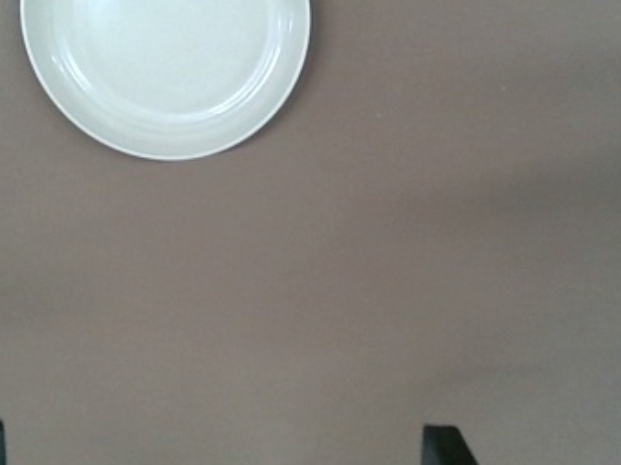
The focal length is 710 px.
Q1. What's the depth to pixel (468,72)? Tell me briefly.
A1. The camera is 52 centimetres from pixel (468,72).

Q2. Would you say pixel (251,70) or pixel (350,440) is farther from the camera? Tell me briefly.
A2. Pixel (350,440) is further away.

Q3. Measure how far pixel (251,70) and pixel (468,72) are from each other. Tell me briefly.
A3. Somewhere around 16 centimetres.

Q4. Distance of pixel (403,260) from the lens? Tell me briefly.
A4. The depth is 57 centimetres.

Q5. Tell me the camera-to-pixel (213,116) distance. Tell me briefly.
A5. 51 centimetres from the camera.

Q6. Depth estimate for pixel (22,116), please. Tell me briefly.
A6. It's roughly 52 centimetres from the lens.

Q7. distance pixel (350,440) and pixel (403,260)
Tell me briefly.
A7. About 18 centimetres, straight-line.

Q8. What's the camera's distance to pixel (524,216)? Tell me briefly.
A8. Around 56 centimetres.

